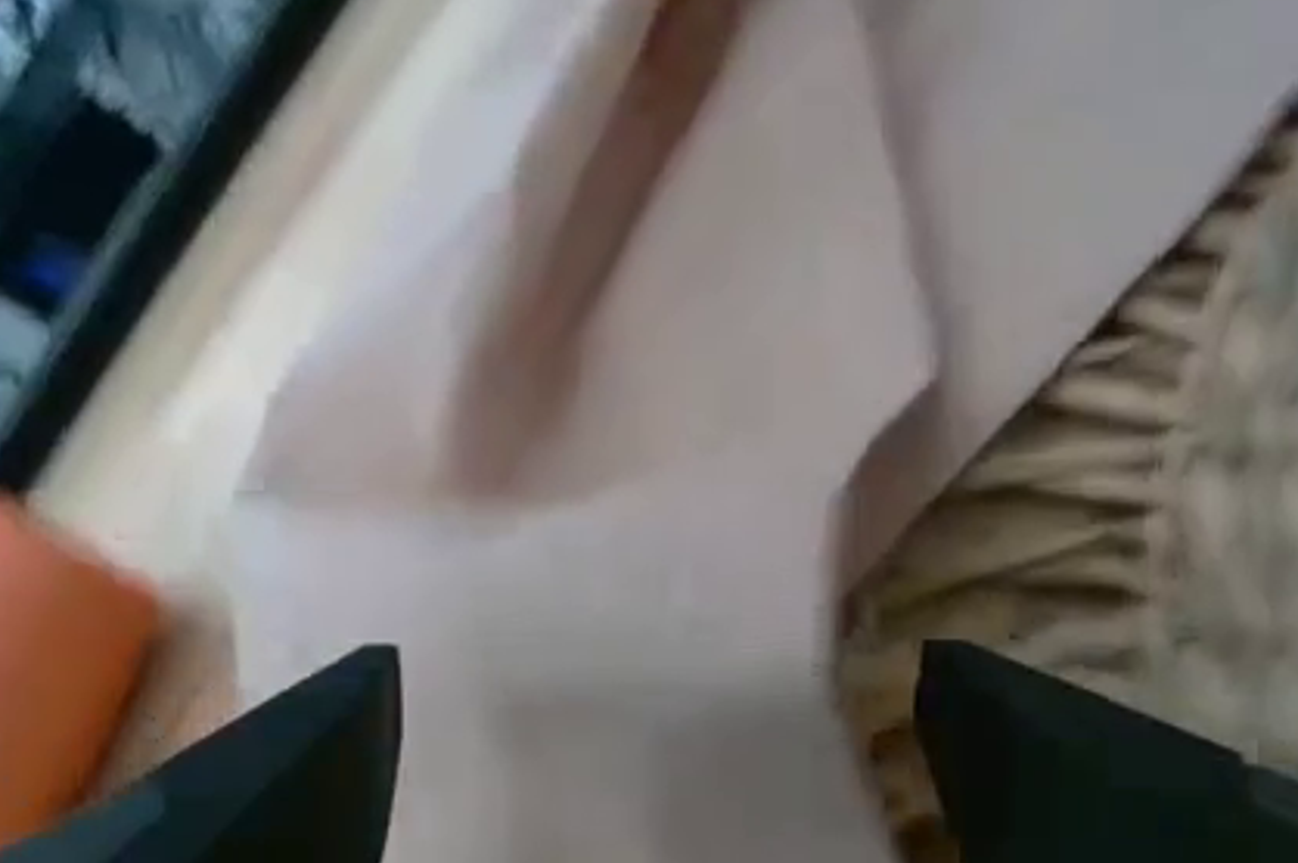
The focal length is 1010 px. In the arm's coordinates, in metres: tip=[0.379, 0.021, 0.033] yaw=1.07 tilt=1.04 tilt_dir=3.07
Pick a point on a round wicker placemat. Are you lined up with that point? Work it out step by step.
Round wicker placemat: pixel (1240, 538)
Spot straight below the gripper: (803, 771)
Offset right in the picture ≈ 0.057 m
Offset up in the picture ≈ 0.016 m
Picture right, in the arm's axes = (cos(yaw), sin(yaw)) = (cos(1.07), sin(1.07)) = (0.480, 0.877)
Picture up, in the arm's axes = (-sin(yaw), cos(yaw)) = (-0.877, 0.480)
Move = offset right × picture right + offset up × picture up = 0.057 × (0.480, 0.877) + 0.016 × (-0.877, 0.480) = (0.013, 0.058) m
New position = tip + move = (0.379, 0.021) + (0.013, 0.058) = (0.392, 0.079) m
Distance to move = √(0.013² + 0.058²) = 0.059 m
Lined up (within 0.02 m)? 0.059 ≥ 0.02, so no
